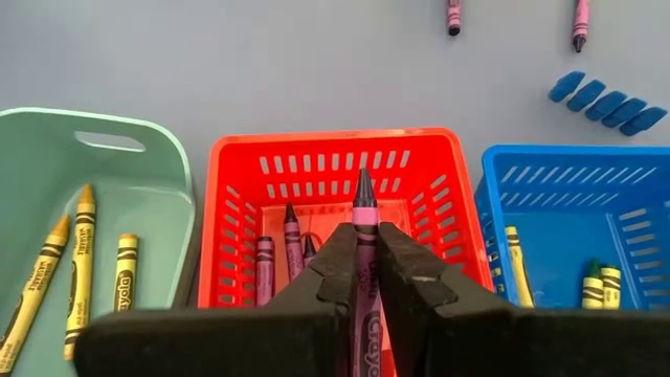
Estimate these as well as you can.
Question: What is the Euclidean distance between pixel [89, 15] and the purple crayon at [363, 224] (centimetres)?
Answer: about 27.8 cm

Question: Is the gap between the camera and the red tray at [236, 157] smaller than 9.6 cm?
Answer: no

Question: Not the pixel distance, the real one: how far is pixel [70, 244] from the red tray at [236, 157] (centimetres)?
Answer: about 11.1 cm

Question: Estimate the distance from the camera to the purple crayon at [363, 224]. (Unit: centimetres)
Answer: about 9.8 cm

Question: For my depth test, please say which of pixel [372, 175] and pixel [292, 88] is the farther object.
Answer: pixel [292, 88]

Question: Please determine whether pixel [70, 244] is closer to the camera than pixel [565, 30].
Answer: yes

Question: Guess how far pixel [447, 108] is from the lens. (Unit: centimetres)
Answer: about 22.7 cm

